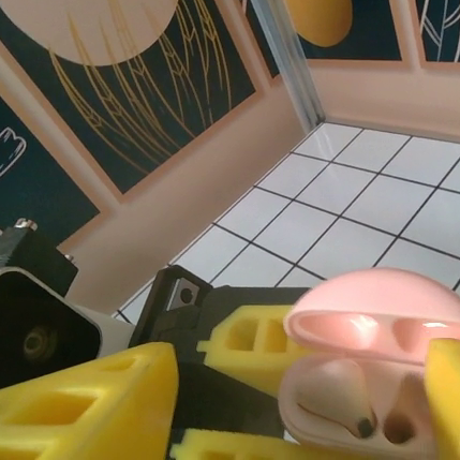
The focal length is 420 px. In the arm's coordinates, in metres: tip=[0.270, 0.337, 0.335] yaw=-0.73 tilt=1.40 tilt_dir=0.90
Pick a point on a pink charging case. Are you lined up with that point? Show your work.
Pink charging case: pixel (375, 317)
Going straight down, the gripper lands at: (316, 387)
Error right in the picture: about 0.018 m
Error up in the picture: about 0.008 m
Picture right, in the arm's axes = (cos(yaw), sin(yaw)) = (cos(-0.73), sin(-0.73)) = (0.745, -0.667)
Picture up, in the arm's axes = (-sin(yaw), cos(yaw)) = (0.667, 0.745)
Move = error right * picture right + error up * picture up = 0.018 * (0.745, -0.667) + 0.008 * (0.667, 0.745) = (0.019, -0.006) m
Goal = tip + move = (0.270, 0.337) + (0.019, -0.006) = (0.289, 0.331) m
Distance to move = sqrt(0.019^2 + (-0.006)^2) = 0.01992 m
Lined up (within 0.02 m)? 0.01992 < 0.02, so yes
